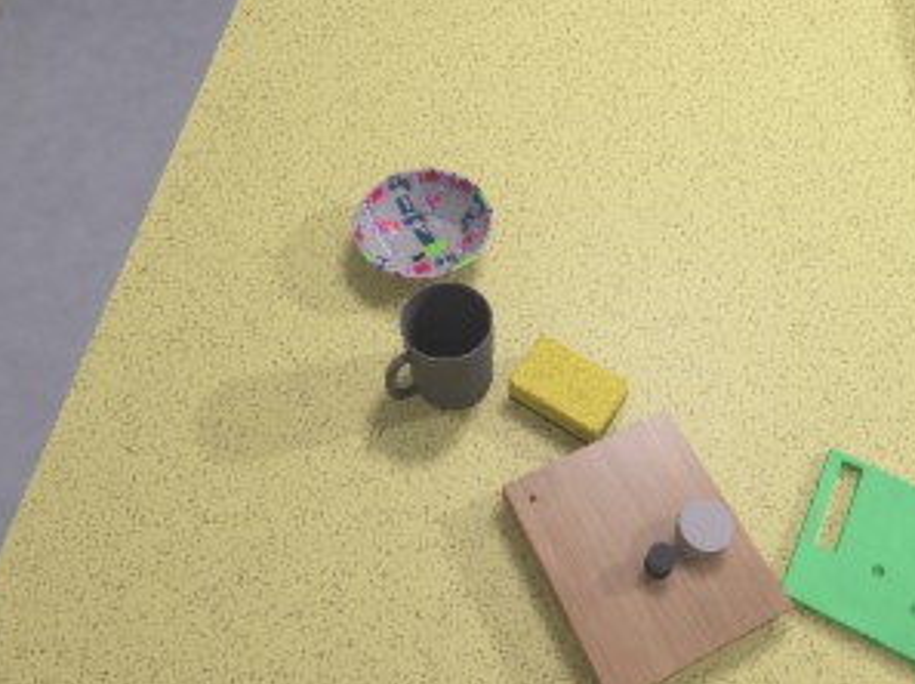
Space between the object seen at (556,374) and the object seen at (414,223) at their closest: 3.9 inches
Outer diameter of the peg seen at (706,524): 1.6 inches
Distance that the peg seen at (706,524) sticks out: 0.9 inches
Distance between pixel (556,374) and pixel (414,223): 9.5 inches
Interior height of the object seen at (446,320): 3.7 inches
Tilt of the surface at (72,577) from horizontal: 0 deg
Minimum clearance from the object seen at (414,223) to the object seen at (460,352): 1.8 inches
